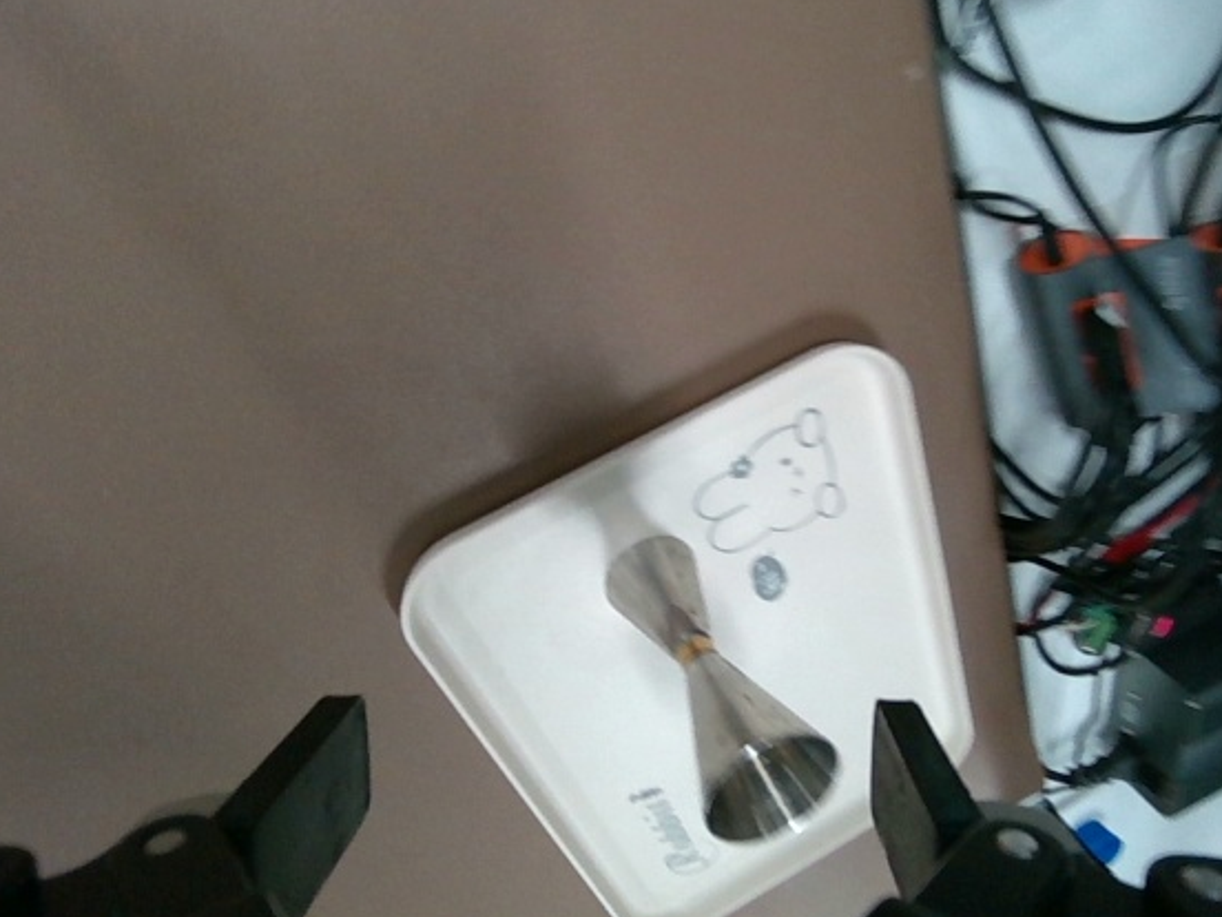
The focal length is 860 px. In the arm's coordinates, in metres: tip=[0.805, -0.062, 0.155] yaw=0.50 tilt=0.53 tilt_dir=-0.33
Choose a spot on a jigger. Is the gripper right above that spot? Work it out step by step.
Jigger: at (767, 765)
Going straight down, the gripper lands at: (469, 411)
Gap right in the image ≈ 0.061 m
Gap up in the image ≈ -0.082 m
Image right, in the arm's axes = (cos(yaw), sin(yaw)) = (cos(0.50), sin(0.50)) = (0.878, 0.479)
Image up, in the arm's axes = (-sin(yaw), cos(yaw)) = (-0.479, 0.878)
Move = gap right · image right + gap up · image up = 0.061 · (0.878, 0.479) + (-0.082) · (-0.479, 0.878) = (0.093, -0.043) m
Goal = tip + move = (0.805, -0.062) + (0.093, -0.043) = (0.898, -0.105) m
Distance to move = √(0.093² + (-0.043)²) = 0.102 m
Lined up (within 0.02 m)? 0.102 ≥ 0.02, so no
